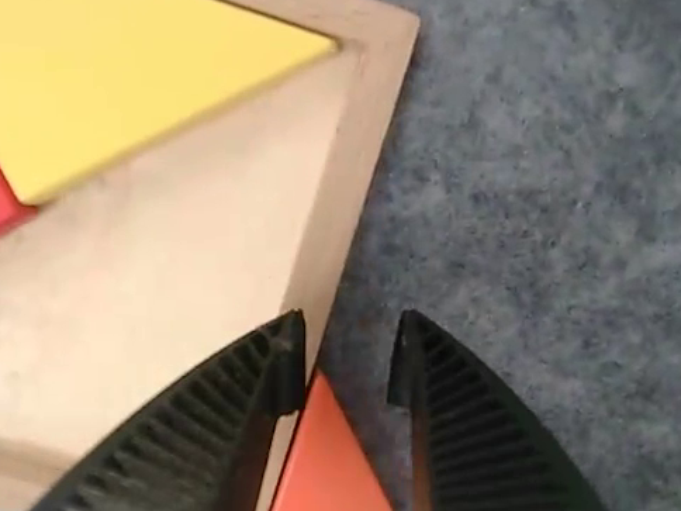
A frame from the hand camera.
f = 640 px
Pixel (275, 45) from pixel (304, 287), distance? Give it in mm.
52 mm

Say the depth of pixel (403, 90). Give it in mm.
138 mm

depth of pixel (304, 287)
Give it in mm.
141 mm

depth of pixel (275, 45)
Give it in mm.
132 mm

